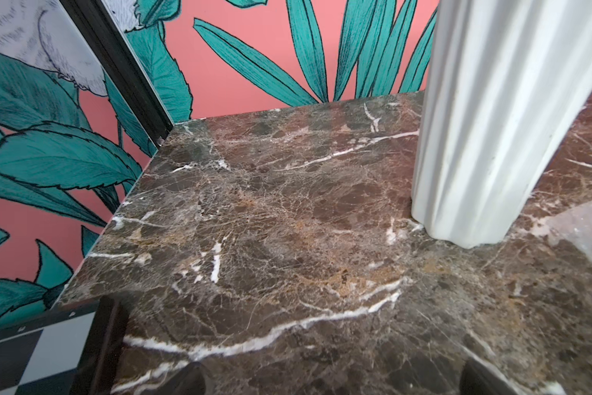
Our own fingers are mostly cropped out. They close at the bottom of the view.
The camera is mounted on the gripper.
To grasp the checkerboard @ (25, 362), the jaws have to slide left.
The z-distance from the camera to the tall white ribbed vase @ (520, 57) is 0.11 meters.
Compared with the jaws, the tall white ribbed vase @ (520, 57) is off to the right.
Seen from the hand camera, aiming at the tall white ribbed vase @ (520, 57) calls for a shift up.
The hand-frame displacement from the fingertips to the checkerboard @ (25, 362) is 0.18 meters to the left, 0.05 meters down and 0.04 meters forward.
